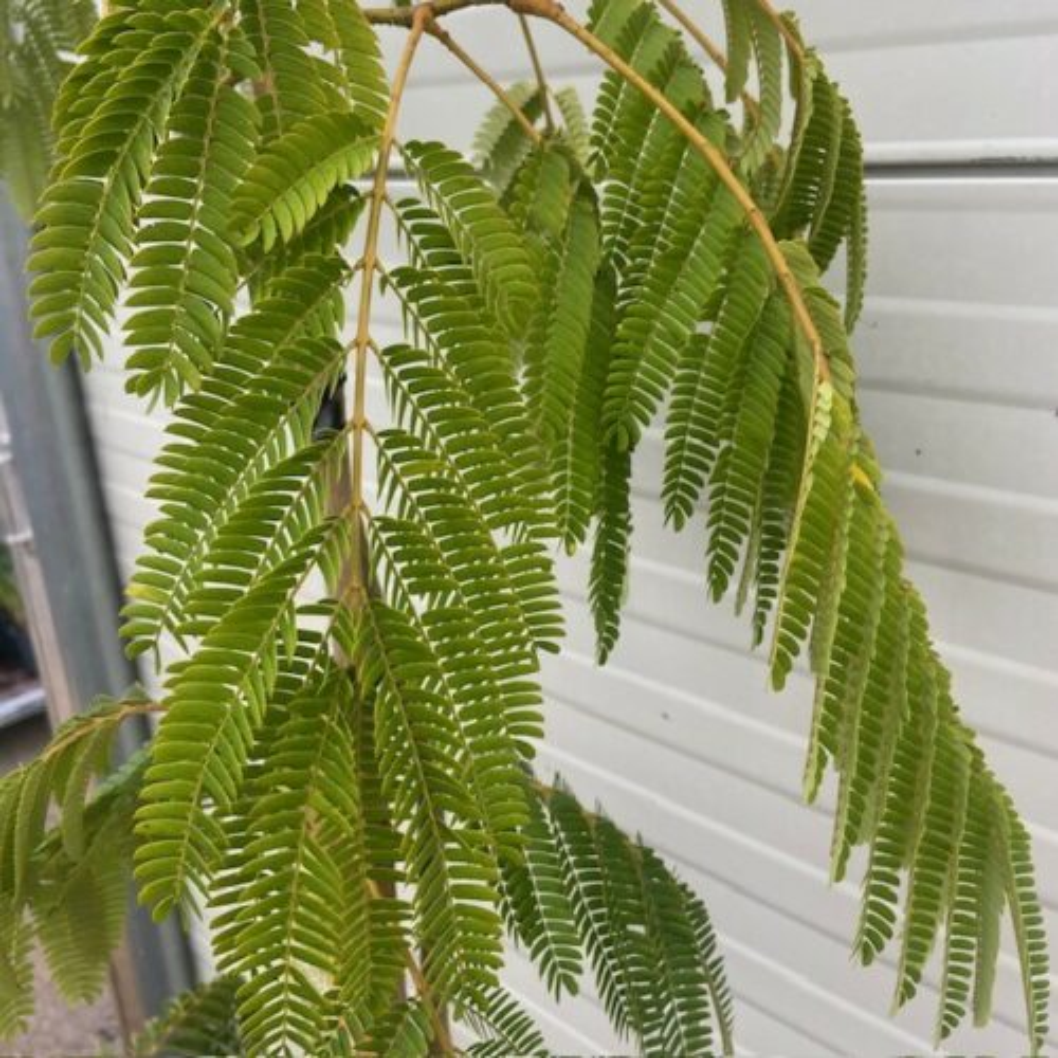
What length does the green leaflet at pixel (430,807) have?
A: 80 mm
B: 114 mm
B
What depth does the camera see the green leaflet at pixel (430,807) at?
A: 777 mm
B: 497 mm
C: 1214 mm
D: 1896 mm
B
